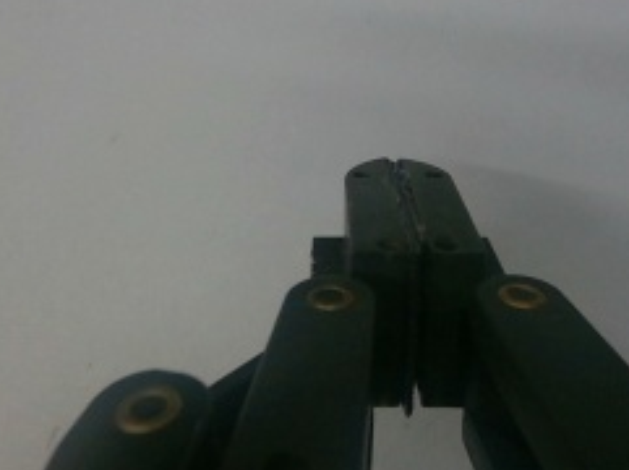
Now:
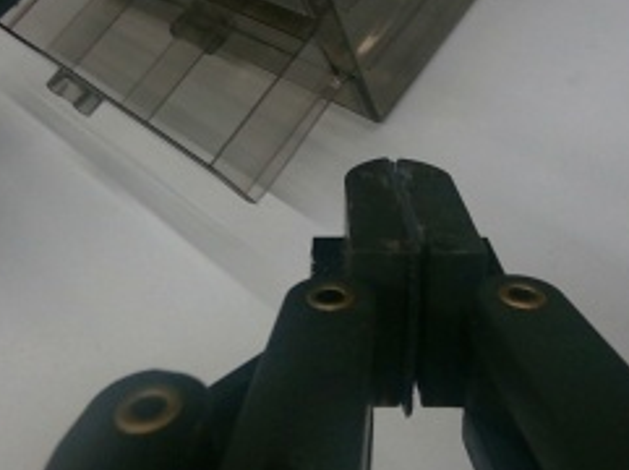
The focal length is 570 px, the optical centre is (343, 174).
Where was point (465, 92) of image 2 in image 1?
out of view
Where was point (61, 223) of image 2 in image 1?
out of view
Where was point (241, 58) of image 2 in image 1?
out of view
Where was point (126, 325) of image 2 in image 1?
out of view
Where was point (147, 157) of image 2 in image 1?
out of view
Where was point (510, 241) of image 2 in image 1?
out of view
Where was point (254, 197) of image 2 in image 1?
out of view
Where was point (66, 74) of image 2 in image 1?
out of view
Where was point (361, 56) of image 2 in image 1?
out of view
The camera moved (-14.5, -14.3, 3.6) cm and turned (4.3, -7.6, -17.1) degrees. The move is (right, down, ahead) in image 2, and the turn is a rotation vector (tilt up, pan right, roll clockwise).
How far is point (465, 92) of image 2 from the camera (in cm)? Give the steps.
Same point in image 1: out of view, so can't triangulate
Depth ≈ 25.8 cm
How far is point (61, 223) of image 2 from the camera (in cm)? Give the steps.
Same point in image 1: out of view, so can't triangulate
Depth ≈ 29.2 cm
